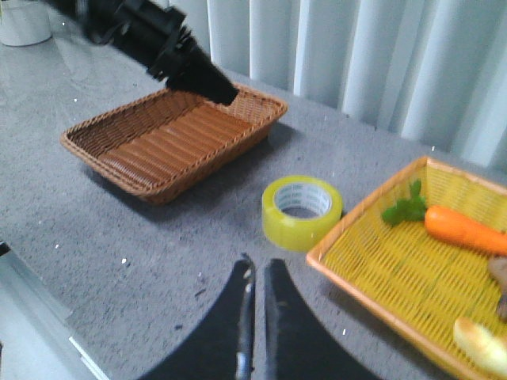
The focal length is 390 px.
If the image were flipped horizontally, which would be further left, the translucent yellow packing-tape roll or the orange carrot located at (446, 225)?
the orange carrot
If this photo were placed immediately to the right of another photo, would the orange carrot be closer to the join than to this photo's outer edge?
no
